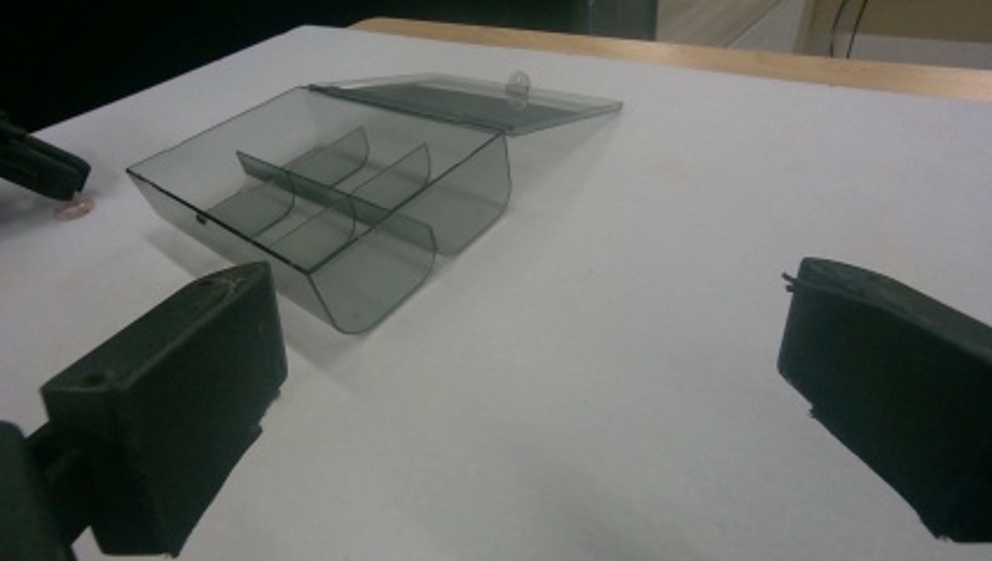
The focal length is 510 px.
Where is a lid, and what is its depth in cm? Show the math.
Position in the image: (515, 111)
Opposite edges: (368, 104), (621, 104)
Apparent span = 621 - 368 = 253 px
True span ~ 16.9 cm
Distance from the camera = focal length * true span / apparent span = 510 * 16.9 / 253 = 34.1 cm
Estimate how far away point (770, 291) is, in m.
0.208
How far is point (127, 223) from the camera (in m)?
0.334
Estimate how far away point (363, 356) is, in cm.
21.5
